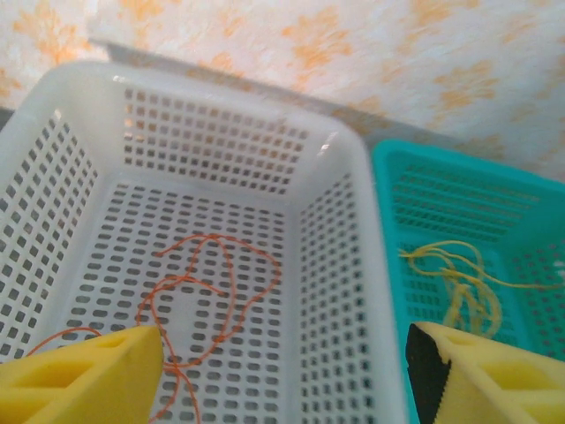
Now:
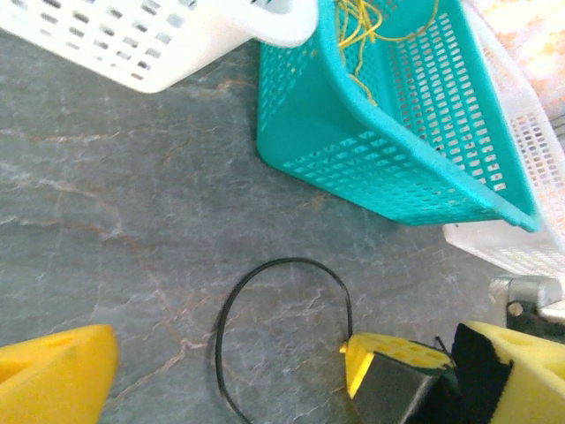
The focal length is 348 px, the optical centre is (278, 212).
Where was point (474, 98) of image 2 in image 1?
out of view
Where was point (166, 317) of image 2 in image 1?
out of view
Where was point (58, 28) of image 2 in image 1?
out of view
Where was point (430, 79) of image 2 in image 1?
out of view
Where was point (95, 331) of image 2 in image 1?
on the gripper
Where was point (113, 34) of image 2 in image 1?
out of view
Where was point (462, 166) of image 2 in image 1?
out of view
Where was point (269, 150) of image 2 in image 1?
out of view
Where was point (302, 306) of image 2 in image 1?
out of view
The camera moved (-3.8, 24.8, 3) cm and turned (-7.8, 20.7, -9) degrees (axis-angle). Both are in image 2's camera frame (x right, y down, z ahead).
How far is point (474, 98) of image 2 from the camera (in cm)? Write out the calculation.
Same point in image 1: out of view, so can't triangulate
Depth ≈ 36.0 cm
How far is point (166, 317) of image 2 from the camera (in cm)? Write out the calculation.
Same point in image 1: out of view, so can't triangulate
Depth ≈ 17.4 cm
